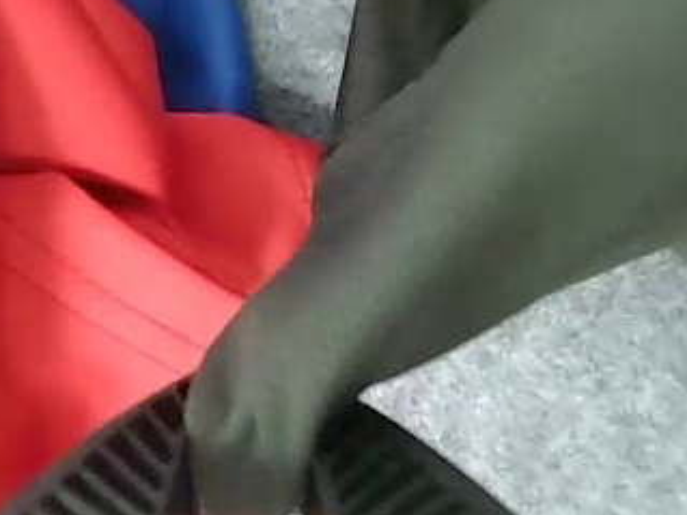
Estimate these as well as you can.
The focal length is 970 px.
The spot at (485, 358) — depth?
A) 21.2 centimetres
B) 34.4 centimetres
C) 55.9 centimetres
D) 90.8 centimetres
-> A
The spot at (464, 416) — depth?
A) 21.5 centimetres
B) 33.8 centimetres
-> A
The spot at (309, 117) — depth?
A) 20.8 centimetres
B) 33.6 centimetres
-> A
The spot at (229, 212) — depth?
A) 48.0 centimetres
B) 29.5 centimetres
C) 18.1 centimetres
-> C
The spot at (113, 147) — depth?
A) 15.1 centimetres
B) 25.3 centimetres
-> A
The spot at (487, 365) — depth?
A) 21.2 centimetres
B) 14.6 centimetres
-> A
